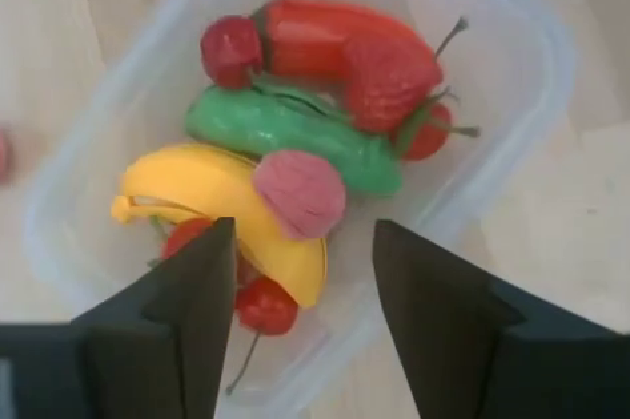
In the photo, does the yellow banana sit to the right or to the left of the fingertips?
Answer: Left
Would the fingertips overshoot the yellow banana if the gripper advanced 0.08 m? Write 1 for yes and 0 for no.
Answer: 1
